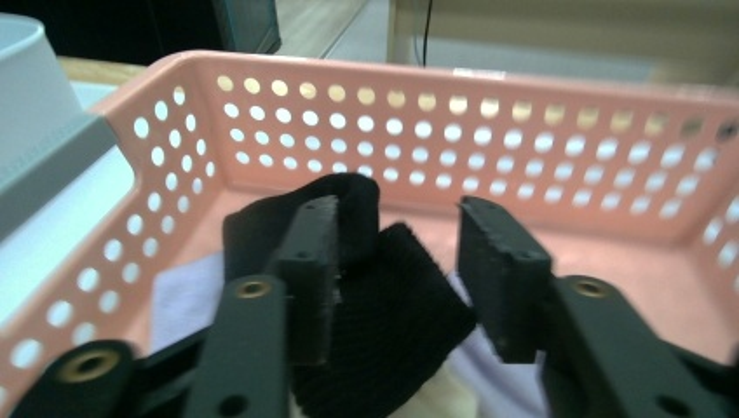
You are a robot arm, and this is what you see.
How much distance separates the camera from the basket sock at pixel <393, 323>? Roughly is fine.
0.13m.
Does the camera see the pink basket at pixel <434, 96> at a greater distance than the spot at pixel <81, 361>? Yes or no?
Yes.
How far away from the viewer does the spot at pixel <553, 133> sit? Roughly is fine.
0.18m.
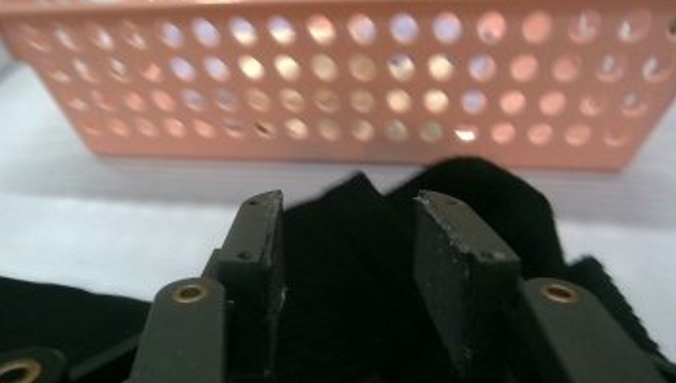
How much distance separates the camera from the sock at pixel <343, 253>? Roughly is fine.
0.13m.
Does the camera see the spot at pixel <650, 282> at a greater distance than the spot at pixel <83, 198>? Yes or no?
No.
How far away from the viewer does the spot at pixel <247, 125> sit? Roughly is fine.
0.19m.
